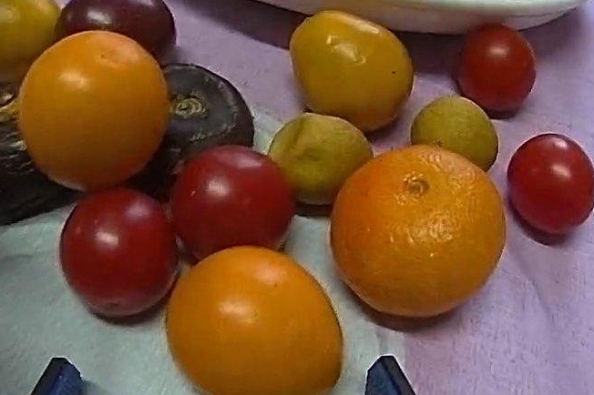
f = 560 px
**Across the image, toward the large orange seen at x=94, y=96, which way does the small orange seen at x=417, y=223 need to go? Left or right?**
left

**Is the large orange seen at x=94, y=96 wider than 0.7 in in width? True or false?**
true

**is the large orange seen at x=94, y=96 down or up from the small orange seen at x=417, y=223 in the photo? one word answer**
up

